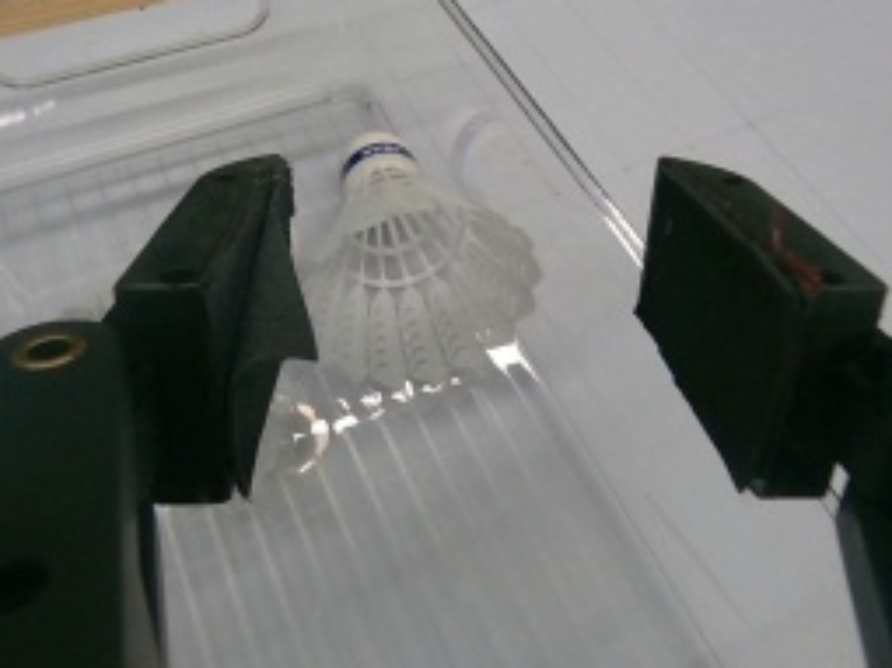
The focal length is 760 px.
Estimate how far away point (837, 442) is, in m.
0.08
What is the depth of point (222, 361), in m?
0.08
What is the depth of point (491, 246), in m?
0.22
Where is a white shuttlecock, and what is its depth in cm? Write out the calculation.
Pixel: (421, 278)
Edge pixels: (336, 367), (462, 199)
Apparent size = sqrt((462 - 336)^2 + (367 - 199)^2) = 210 px
Physical size: about 6.1 cm
Distance = focal length * physical size / apparent size = 760 * 6.1 / 210 = 22.1 cm
